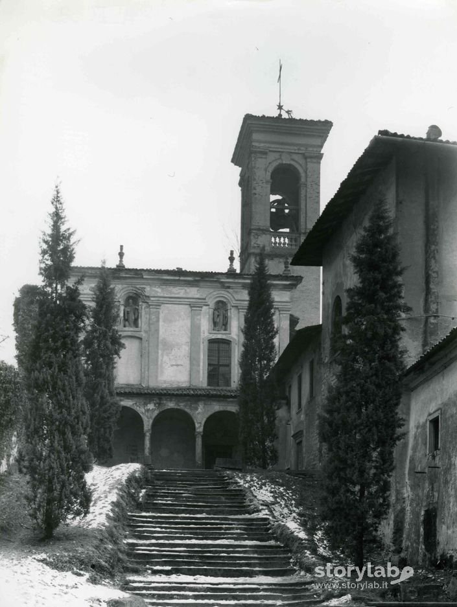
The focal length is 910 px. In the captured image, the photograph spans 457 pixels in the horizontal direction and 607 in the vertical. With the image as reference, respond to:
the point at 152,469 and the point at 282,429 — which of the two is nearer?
the point at 152,469

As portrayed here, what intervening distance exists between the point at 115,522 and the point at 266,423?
38.4 feet

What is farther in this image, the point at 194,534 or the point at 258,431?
the point at 258,431

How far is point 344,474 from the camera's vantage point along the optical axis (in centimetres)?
1711

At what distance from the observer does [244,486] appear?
76.3 feet

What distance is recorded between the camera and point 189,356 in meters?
40.7

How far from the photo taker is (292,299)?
4428 centimetres

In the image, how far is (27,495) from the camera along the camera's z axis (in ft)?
53.2

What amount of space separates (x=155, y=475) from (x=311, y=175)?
24494 mm

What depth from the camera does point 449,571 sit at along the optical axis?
15.3 metres

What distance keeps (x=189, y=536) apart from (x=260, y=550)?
160 centimetres

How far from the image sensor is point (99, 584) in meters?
15.0

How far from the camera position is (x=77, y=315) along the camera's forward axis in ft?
56.7

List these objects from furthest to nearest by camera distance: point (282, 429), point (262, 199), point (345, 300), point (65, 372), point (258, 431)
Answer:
point (262, 199), point (282, 429), point (258, 431), point (345, 300), point (65, 372)

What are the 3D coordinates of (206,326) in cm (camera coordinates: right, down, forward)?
(-99, 102, 4122)

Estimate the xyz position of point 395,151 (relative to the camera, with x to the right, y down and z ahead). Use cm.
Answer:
(374, -342, 2053)

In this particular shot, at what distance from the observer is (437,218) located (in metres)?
20.4

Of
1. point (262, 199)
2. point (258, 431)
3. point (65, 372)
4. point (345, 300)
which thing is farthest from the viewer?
point (262, 199)

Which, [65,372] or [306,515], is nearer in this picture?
[65,372]

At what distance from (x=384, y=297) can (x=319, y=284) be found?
91.5ft

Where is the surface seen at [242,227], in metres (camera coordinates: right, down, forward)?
(0.75, -4.05, 48.31)

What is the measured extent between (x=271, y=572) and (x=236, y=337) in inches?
966

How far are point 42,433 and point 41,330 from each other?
1.93 metres
